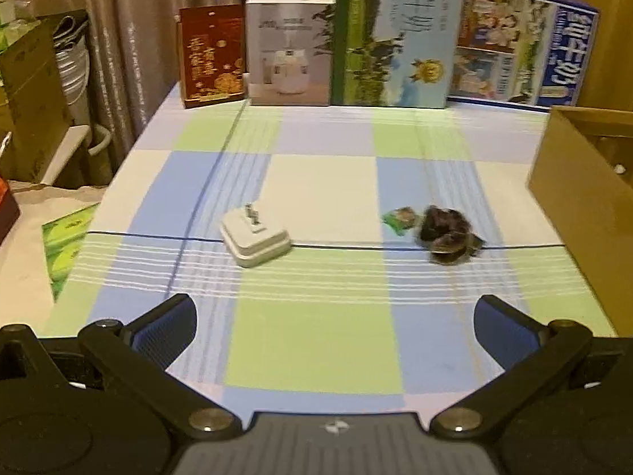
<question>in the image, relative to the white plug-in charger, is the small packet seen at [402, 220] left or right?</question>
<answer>Right.</answer>
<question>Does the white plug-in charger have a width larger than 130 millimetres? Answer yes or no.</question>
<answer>No.</answer>
